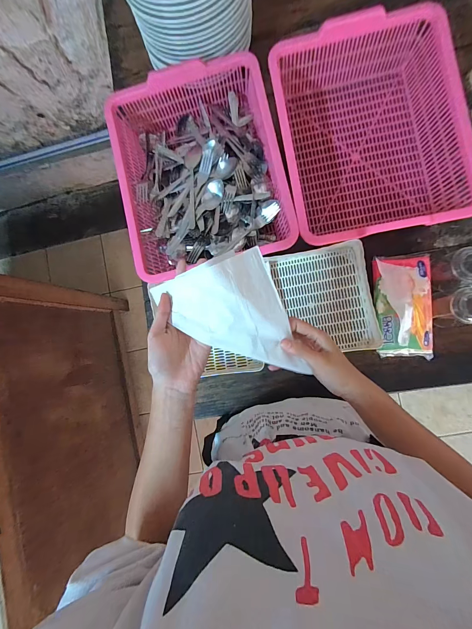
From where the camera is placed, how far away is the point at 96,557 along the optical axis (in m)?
0.275

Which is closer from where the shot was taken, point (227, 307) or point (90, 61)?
point (227, 307)

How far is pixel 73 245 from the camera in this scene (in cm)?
150.9

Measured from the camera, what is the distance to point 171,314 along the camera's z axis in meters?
0.340

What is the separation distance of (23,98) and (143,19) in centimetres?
88.1

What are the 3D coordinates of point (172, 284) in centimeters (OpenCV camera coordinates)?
(-7.3, -3.4, 33.6)

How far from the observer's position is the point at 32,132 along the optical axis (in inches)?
50.70

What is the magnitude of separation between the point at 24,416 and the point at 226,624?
0.786 m

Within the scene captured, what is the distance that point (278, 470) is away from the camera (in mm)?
267

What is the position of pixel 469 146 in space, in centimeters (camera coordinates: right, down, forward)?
(39.5, -28.5, 49.2)

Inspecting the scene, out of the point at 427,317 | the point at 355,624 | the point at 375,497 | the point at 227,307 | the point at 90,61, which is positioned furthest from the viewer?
the point at 90,61

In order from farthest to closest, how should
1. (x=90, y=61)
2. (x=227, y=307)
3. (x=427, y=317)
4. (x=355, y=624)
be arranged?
(x=90, y=61) > (x=427, y=317) > (x=227, y=307) > (x=355, y=624)

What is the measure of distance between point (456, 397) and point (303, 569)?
1413 mm

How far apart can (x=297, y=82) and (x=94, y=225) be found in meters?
1.341

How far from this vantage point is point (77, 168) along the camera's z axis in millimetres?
1427

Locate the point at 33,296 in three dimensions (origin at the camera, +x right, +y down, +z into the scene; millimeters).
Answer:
(-593, -54, 853)

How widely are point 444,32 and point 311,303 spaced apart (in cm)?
52.2

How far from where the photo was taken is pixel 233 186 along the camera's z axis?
58.2 cm

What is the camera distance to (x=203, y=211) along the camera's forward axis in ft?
1.937

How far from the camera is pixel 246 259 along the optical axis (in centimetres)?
32.9

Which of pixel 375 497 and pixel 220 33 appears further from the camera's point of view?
pixel 220 33

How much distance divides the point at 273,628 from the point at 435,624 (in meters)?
0.087

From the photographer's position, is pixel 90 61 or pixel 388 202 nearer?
pixel 388 202
